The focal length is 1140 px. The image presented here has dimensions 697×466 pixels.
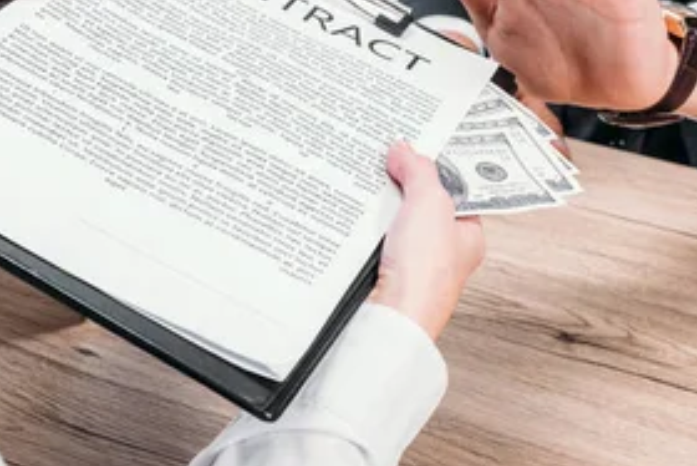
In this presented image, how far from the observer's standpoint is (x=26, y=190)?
602 mm

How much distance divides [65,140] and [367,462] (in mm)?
241

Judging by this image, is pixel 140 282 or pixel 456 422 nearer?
pixel 140 282

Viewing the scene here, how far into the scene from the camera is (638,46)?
0.90 metres

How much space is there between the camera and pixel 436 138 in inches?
28.5

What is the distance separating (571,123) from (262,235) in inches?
30.2

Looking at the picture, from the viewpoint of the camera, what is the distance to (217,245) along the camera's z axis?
0.60m

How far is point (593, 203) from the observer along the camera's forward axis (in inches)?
36.7

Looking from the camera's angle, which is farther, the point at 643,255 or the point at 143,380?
the point at 643,255

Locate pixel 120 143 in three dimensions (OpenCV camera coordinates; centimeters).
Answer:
(-13, -5, 64)

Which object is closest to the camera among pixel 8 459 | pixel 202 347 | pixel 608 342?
pixel 202 347

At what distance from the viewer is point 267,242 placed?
0.61 meters

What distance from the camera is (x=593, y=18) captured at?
91 centimetres

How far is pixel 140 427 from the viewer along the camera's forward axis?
2.34 ft

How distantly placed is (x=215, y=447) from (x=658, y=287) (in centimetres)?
40

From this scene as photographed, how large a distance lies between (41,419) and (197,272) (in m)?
0.20

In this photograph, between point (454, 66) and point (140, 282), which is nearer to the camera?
point (140, 282)

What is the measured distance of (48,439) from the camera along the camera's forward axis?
2.29ft

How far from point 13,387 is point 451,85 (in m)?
0.35

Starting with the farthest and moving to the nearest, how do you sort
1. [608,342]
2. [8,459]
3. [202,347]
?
1. [608,342]
2. [8,459]
3. [202,347]

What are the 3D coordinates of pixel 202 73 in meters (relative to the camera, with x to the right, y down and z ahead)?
(-0.09, -0.10, 0.70)

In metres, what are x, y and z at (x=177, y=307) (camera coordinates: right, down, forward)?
(-0.09, 0.04, 0.57)

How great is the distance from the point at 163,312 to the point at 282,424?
0.08m
